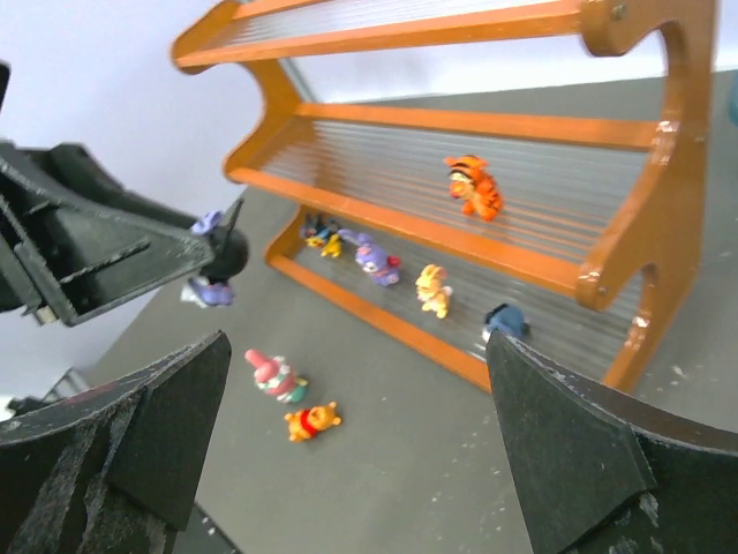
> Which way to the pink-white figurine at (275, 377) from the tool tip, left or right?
left
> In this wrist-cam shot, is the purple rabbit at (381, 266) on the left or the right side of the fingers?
right
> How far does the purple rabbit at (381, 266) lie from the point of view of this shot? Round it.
~51 cm
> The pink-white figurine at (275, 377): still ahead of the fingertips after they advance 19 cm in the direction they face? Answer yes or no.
no
